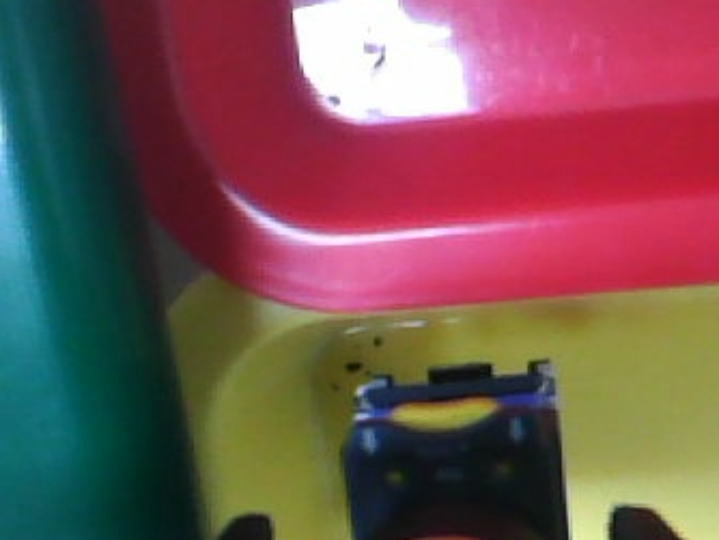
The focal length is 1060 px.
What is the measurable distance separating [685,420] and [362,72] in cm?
8.8

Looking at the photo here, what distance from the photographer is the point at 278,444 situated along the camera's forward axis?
0.619 ft

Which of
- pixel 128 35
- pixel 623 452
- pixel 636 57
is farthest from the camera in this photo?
pixel 623 452

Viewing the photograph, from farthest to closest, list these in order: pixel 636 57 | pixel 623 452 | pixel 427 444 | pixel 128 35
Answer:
pixel 623 452
pixel 636 57
pixel 128 35
pixel 427 444

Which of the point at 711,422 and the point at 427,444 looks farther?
the point at 711,422

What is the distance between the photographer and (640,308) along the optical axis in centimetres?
19.1

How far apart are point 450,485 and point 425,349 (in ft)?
0.251

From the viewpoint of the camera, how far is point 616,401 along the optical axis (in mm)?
196

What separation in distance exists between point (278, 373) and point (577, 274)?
0.186 ft

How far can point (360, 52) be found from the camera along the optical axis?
0.184 m

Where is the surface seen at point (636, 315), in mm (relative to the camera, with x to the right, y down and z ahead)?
(51, 8, 191)

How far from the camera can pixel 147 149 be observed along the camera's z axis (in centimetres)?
16.1

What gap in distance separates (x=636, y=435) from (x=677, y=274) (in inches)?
2.07

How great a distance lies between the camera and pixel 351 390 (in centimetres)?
20.0

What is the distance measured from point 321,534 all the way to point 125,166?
3.76 inches

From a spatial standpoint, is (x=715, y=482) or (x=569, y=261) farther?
(x=715, y=482)

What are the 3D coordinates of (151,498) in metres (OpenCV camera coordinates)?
(-0.027, 0.030, 0.140)

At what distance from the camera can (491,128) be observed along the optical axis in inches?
7.13

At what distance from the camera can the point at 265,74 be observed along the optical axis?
178 millimetres

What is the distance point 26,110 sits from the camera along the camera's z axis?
0.414 feet

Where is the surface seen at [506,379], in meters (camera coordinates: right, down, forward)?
(0.018, 0.014, 0.129)

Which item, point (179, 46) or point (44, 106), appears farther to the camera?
point (179, 46)

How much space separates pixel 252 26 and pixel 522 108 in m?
0.047
